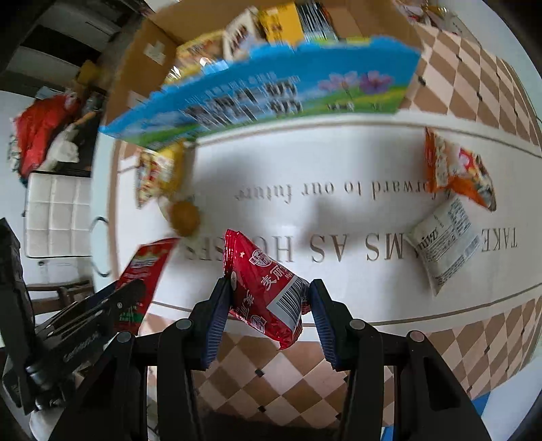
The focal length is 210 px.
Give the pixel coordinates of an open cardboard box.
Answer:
[142,58]

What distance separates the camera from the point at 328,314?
0.084 metres

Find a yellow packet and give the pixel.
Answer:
[159, 173]

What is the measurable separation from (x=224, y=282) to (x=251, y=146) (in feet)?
0.562

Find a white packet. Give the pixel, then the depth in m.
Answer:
[443,244], 0.152 m

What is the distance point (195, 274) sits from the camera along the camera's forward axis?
24.8 cm

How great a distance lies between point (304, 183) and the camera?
0.211m

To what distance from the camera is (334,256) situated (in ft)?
0.668

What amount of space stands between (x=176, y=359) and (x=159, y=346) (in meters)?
0.010

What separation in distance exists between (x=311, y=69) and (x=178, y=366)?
193 millimetres

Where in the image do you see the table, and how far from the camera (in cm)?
[338, 163], 20.1 cm

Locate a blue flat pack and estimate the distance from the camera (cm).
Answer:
[271,91], 15.9 cm

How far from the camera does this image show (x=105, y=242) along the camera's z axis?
0.294m

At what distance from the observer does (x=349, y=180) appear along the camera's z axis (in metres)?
0.199

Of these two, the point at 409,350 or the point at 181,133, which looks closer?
the point at 409,350

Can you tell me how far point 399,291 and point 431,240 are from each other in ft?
0.207

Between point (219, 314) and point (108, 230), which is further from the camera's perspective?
point (108, 230)

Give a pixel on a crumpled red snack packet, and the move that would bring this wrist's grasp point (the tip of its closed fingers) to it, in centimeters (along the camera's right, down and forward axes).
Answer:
(268,291), offset (-0.1, -0.5, -2.5)

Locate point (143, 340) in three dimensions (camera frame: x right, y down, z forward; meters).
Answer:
(-0.050, 0.044, 0.065)

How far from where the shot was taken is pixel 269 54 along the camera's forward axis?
0.358 ft

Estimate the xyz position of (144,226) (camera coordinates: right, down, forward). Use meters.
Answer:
(-0.179, -0.004, 0.265)

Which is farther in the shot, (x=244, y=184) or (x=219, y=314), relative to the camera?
(x=244, y=184)

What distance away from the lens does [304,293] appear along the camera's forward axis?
115 mm
